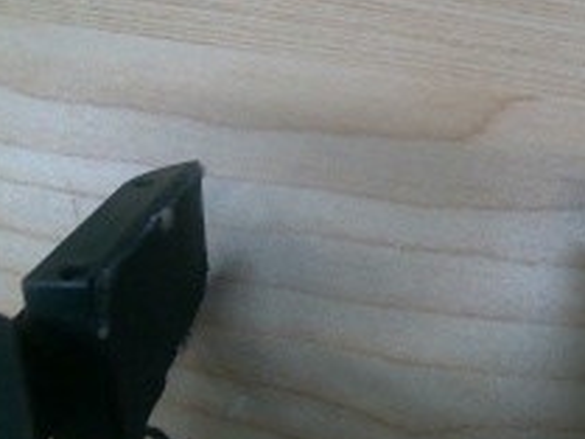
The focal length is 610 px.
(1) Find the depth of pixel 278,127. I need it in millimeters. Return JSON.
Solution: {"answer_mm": 119}
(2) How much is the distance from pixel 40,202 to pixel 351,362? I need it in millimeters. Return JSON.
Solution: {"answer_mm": 64}
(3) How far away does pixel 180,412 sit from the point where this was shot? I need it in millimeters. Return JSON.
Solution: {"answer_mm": 99}
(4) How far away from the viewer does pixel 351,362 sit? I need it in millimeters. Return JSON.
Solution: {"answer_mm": 99}
